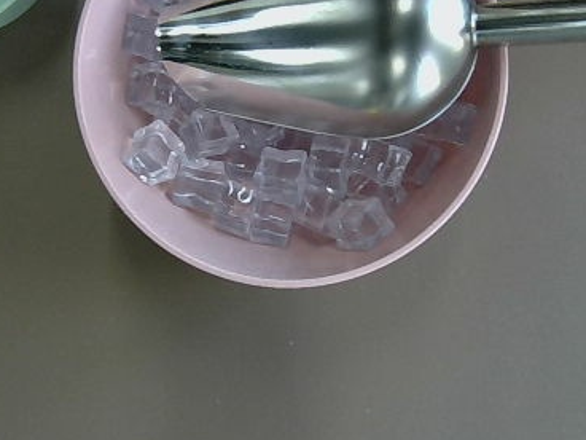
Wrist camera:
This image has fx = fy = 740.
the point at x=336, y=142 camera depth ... 37 centimetres
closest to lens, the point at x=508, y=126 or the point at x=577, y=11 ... The point at x=577, y=11
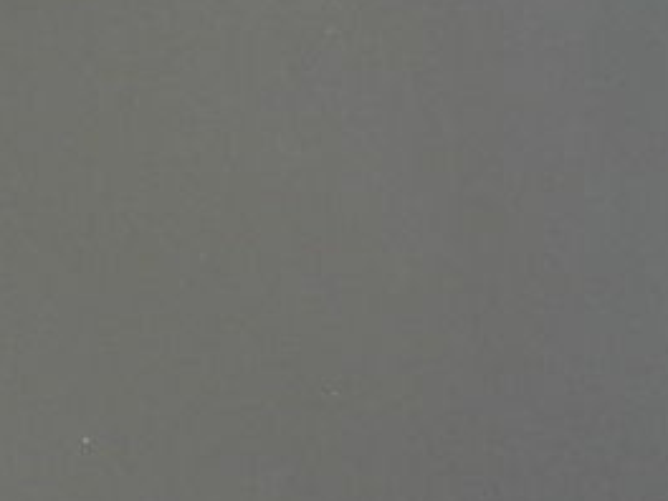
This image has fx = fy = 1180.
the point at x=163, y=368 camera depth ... 36 centimetres
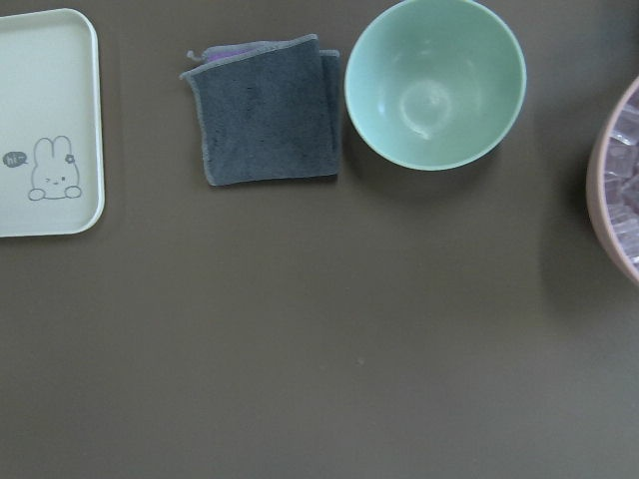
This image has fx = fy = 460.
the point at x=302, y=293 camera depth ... 42 centimetres
